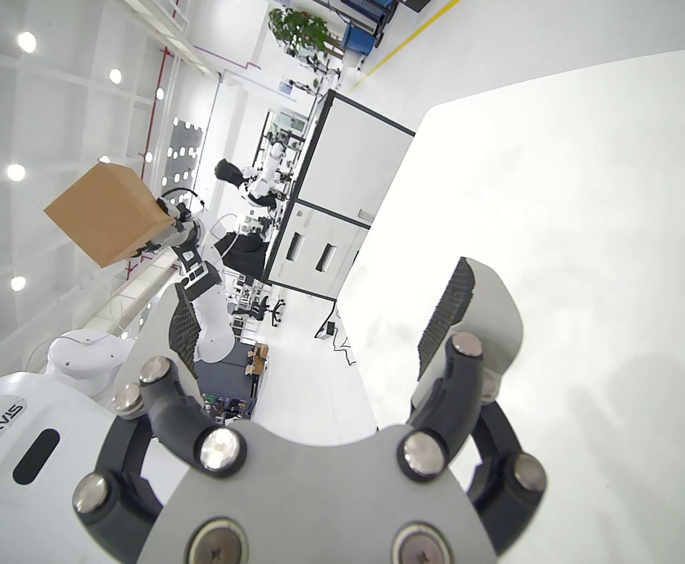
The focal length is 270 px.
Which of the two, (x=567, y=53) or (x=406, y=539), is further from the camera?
(x=567, y=53)

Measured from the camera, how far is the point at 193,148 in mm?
5074

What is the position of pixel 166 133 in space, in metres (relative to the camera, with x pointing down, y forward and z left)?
(-2.906, 4.811, 3.466)

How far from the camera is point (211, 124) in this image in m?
5.053

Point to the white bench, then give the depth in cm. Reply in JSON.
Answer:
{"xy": [541, 180], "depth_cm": 32.7}

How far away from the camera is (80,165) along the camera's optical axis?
11.069ft

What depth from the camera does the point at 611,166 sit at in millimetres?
253

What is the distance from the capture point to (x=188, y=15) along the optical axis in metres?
4.132

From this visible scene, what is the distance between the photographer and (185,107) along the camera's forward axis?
4.847m

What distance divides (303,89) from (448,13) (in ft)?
11.260

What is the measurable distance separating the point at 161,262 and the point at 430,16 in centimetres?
600.6

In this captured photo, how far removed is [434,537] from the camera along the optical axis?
0.156 ft

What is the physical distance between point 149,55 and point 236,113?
164.3 centimetres

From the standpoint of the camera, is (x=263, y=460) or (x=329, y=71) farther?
(x=329, y=71)

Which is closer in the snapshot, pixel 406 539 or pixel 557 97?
pixel 406 539

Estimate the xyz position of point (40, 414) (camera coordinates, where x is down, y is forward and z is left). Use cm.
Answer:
(16.9, 29.5, 37.7)

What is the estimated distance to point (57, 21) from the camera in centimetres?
221.3

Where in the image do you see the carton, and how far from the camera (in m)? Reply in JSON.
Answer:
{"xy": [106, 215], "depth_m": 0.252}

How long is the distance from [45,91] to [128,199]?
14.536 ft
